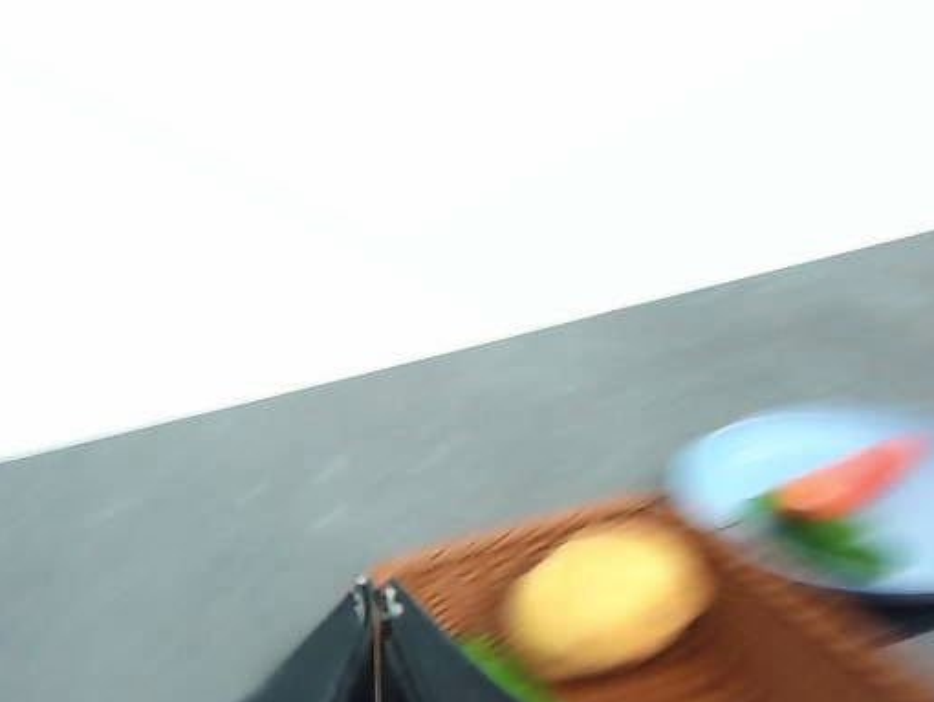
<question>Teleop here, how wide is the yellow-brown potato so I can set the jaws, in cm?</question>
<answer>6.4 cm</answer>
<question>What depth would a depth sensor at the camera report for the brown wicker basket, in cm?</question>
<answer>39.1 cm</answer>
<question>What's the depth of the yellow-brown potato in this frame, in cm?</question>
<answer>37.9 cm</answer>
